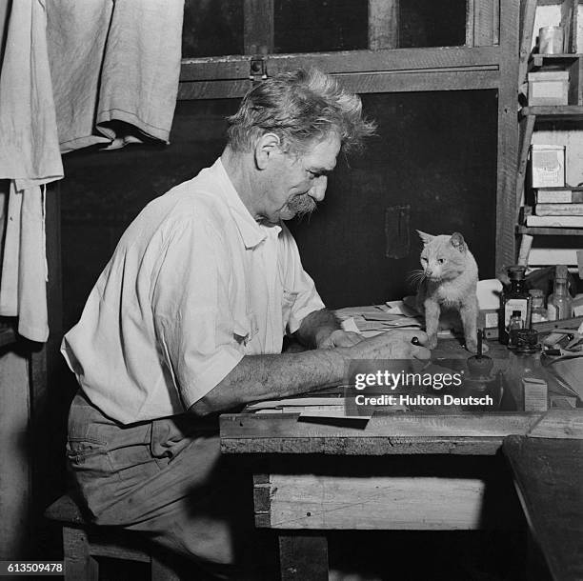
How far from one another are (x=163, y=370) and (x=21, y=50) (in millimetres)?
1646

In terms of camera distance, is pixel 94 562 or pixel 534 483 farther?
pixel 94 562

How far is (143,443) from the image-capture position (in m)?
1.96

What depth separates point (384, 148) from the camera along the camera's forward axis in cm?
320

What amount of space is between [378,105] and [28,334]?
1726 millimetres

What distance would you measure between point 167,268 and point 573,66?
2.20 metres

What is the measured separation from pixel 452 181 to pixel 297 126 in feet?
4.07

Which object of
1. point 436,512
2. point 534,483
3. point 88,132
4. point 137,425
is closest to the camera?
point 534,483

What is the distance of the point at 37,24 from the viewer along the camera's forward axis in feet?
9.62

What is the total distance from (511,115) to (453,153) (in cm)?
27

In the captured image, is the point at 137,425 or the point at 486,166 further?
the point at 486,166

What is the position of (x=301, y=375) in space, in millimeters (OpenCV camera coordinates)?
(24, 206, 1817)

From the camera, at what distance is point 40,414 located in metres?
3.32

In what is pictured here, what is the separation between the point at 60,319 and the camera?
3369 mm

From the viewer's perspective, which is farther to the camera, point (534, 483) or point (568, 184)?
point (568, 184)

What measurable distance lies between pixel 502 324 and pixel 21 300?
184 cm

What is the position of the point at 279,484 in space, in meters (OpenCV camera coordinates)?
(-0.02, 0.37, 1.45)

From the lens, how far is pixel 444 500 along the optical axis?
56.3 inches

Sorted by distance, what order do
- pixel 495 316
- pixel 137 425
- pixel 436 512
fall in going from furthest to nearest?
pixel 495 316 → pixel 137 425 → pixel 436 512

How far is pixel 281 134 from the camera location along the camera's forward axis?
2113mm

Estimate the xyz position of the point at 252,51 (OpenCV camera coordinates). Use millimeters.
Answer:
(-165, -1021, 3223)

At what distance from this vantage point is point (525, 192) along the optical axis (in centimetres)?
344

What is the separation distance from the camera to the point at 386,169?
10.5 feet
